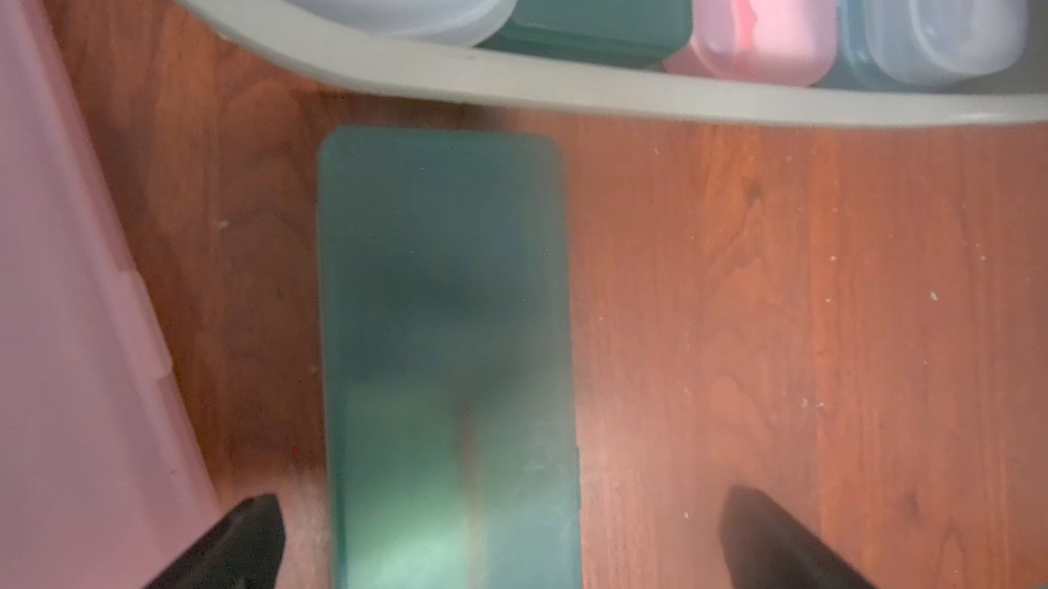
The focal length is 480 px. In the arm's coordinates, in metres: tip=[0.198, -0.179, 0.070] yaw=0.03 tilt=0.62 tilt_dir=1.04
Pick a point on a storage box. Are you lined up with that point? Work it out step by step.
Storage box: pixel (572, 96)
Going straight down, the gripper lands at: (458, 442)
Error right in the image ~ 0.012 m
Error up in the image ~ 0.079 m
Image right, in the arm's axes = (cos(yaw), sin(yaw)) = (cos(0.03), sin(0.03)) = (1.000, 0.030)
Image up, in the arm's axes = (-sin(yaw), cos(yaw)) = (-0.030, 1.000)
Move = error right * image right + error up * image up = 0.012 * (1.000, 0.030) + 0.079 * (-0.030, 1.000) = (0.010, 0.079) m
Goal = tip + move = (0.198, -0.179) + (0.010, 0.079) = (0.208, -0.100) m
Length of the move = sqrt(0.010**2 + 0.079**2) = 0.080 m
Lined up (within 0.02 m)? 0.080 >= 0.02, so no
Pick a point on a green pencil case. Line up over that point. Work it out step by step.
Green pencil case: pixel (448, 354)
Going straight down, the gripper lands at: (458, 442)
Error right in the image ~ -0.003 m
Error up in the image ~ 0.023 m
Image right, in the arm's axes = (cos(yaw), sin(yaw)) = (cos(0.03), sin(0.03)) = (1.000, 0.030)
Image up, in the arm's axes = (-sin(yaw), cos(yaw)) = (-0.030, 1.000)
Move = error right * image right + error up * image up = -0.003 * (1.000, 0.030) + 0.023 * (-0.030, 1.000) = (-0.004, 0.023) m
Goal = tip + move = (0.198, -0.179) + (-0.004, 0.023) = (0.194, -0.156) m
Length of the move = sqrt((-0.004)**2 + 0.023**2) = 0.023 m
Already lined up (within 0.02 m)? 0.023 >= 0.02, so no
